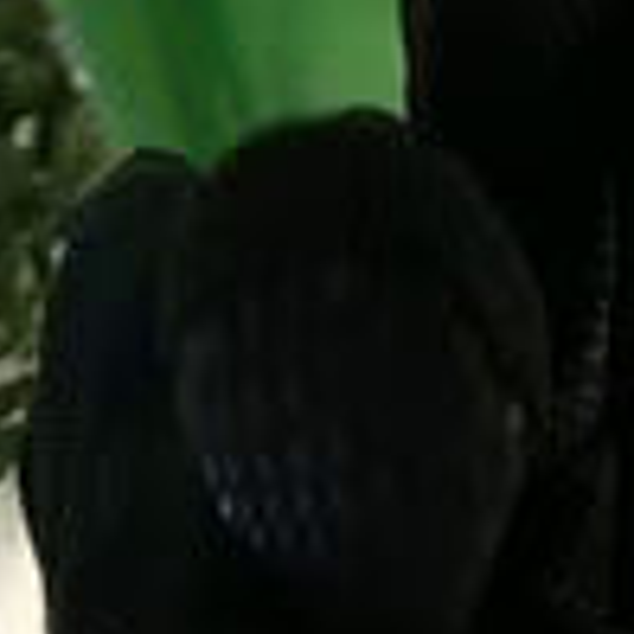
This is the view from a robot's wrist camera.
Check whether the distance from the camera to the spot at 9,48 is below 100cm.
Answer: No
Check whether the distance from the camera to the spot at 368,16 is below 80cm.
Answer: No
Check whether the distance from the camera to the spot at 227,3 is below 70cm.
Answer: No
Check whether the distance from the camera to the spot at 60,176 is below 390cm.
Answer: Yes
